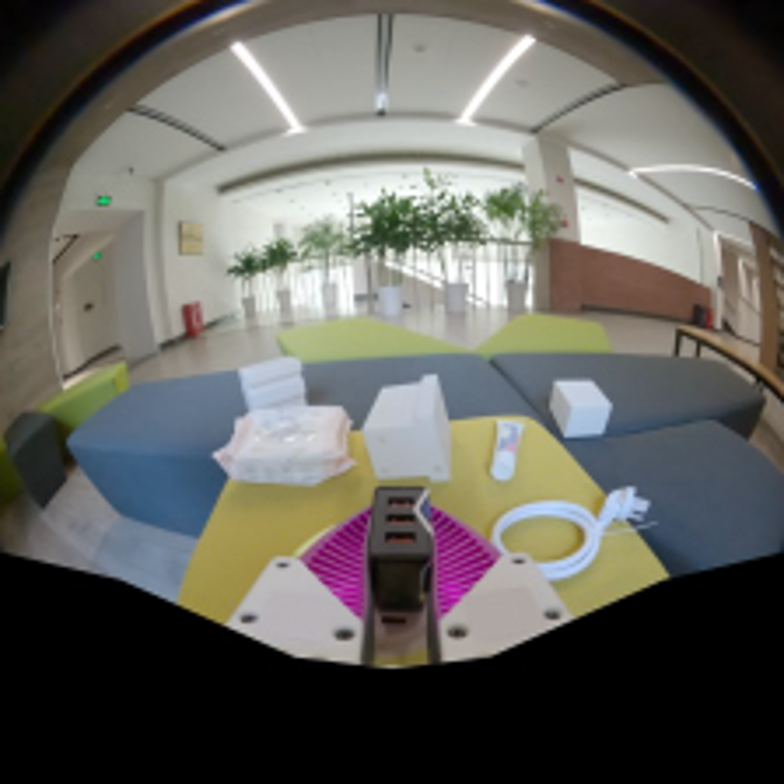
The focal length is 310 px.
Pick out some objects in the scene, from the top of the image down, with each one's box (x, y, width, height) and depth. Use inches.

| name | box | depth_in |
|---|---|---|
| green potted plant | [416, 168, 70, 147] | 141.0 |
| green potted plant | [483, 182, 45, 130] | 136.6 |
| green potted plant | [350, 189, 70, 126] | 136.8 |
| green potted plant | [298, 217, 52, 91] | 204.2 |
| green potted plant | [262, 238, 36, 74] | 204.4 |
| green potted plant | [228, 245, 34, 73] | 205.2 |
| red fire extinguisher | [182, 301, 21, 35] | 160.1 |
| green ottoman | [476, 315, 136, 45] | 42.7 |
| green ottoman | [276, 318, 193, 46] | 44.3 |
| white box | [364, 374, 88, 109] | 11.2 |
| white box | [550, 382, 62, 56] | 16.3 |
| wet wipes package | [214, 406, 143, 80] | 12.3 |
| white tube | [490, 420, 35, 60] | 13.5 |
| white cable | [494, 486, 157, 95] | 8.2 |

